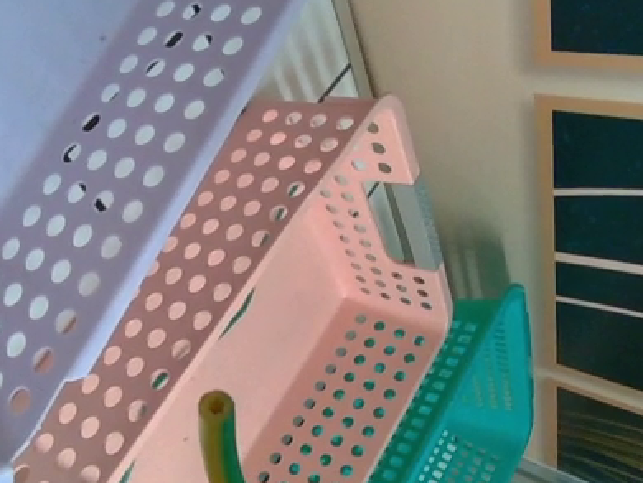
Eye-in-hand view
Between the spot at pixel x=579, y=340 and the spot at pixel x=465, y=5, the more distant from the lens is the spot at pixel x=579, y=340.
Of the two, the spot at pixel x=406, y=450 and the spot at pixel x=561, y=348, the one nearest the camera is the spot at pixel x=406, y=450.
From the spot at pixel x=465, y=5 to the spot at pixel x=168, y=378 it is eleven inches.
